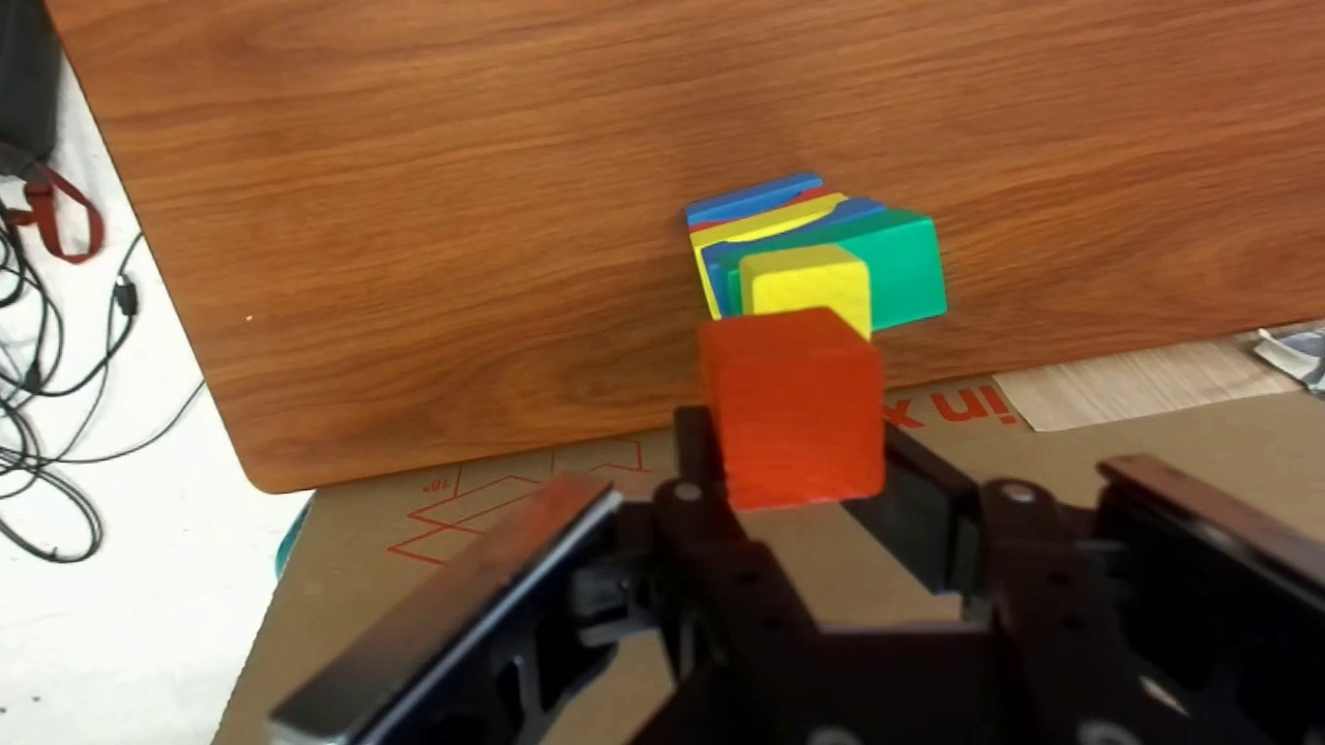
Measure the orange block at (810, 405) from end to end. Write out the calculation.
Physical size ≈ 3.2 cm
Opposite edges: (713, 417), (881, 398)
Apparent size = √((881 − 713)² + (417 − 398)²) = 169 px
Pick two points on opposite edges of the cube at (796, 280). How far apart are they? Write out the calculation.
Physical size ≈ 3.5 cm
Opposite edges: (739, 269), (869, 296)
Apparent size = √((869 − 739)² + (296 − 269)²) = 133 px
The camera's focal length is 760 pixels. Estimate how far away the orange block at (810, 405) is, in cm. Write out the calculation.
Depth = focal length × physical size ÷ apparent size = 760 × 3.2 ÷ 169 = 14.4 cm
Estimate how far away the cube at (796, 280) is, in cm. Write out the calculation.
Depth = focal length × physical size ÷ apparent size = 760 × 3.5 ÷ 133 = 20.0 cm
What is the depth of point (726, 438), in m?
0.140
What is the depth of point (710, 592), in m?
0.094
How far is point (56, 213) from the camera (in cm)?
106.8
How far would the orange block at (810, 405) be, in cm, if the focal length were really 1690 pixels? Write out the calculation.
Depth = focal length × physical size ÷ apparent size = 1690 × 3.2 ÷ 169 = 32.0 cm
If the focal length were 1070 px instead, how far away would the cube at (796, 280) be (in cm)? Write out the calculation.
Depth = focal length × physical size ÷ apparent size = 1070 × 3.5 ÷ 133 = 28.2 cm
